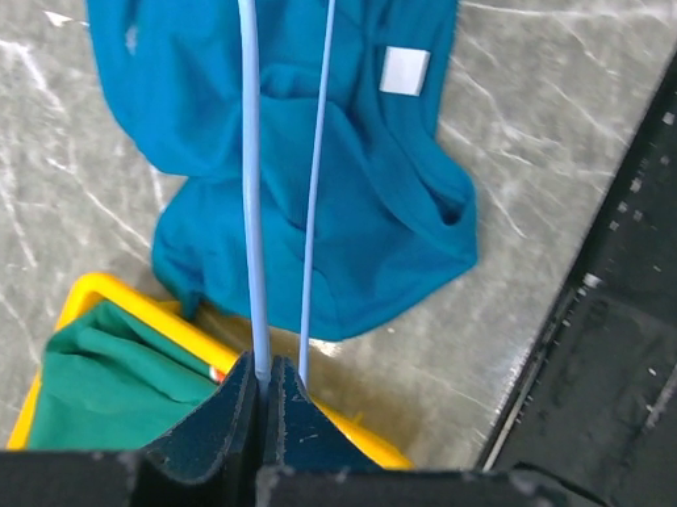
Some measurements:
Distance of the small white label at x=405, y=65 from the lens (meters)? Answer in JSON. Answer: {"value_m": 0.305}
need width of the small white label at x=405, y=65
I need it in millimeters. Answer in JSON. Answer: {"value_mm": 25}
